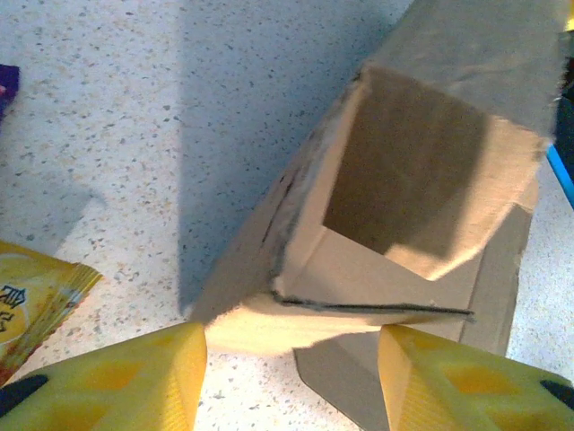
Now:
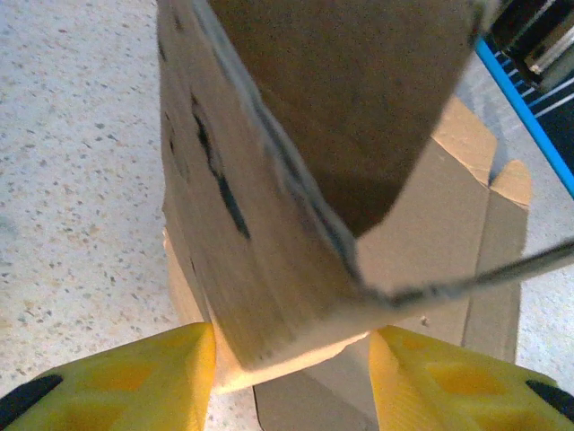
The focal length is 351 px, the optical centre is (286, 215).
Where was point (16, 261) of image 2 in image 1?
[108, 228]
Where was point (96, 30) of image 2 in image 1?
[158, 13]
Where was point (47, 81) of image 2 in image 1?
[120, 63]
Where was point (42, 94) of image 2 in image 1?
[117, 76]
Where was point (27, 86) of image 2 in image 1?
[104, 68]
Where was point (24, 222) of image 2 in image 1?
[111, 194]
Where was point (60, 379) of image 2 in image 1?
on the gripper
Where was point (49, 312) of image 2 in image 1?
[137, 273]
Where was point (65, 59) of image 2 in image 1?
[134, 42]
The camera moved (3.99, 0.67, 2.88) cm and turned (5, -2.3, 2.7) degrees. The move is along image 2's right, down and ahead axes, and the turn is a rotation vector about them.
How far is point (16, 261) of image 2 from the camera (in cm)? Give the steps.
Match in image 1: (108, 228)
Lens distortion: small
With the camera's turn undone = (108, 228) rotated by (-5, 2.3, -2.7) degrees = (126, 266)
Disparity in x = 126 − 16 = 110 px
Pixels from centre = 126 − 286 = -160 px
Depth = (focal length × move right − pixels from centre × move ahead) / disparity = (351 × 3.99 − (-160) × 2.88) / 110 = (1400.49 − (-460.8)) / 110 = 1861.29 / 110 = 16.9 cm
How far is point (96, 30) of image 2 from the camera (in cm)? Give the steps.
Match in image 1: (158, 13)
Lens distortion: small
With the camera's turn undone = (158, 13) rotated by (-5, 2.3, -2.7) degrees = (171, 60)
Disparity in x = 171 − 96 = 75 px
Pixels from centre = 171 − 286 = -115 px
Depth = (focal length × move right − pixels from centre × move ahead) / disparity = (351 × 3.99 − (-115) × 2.88) / 75 = (1400.49 − (-331.2)) / 75 = 1731.69 / 75 = 23.1 cm
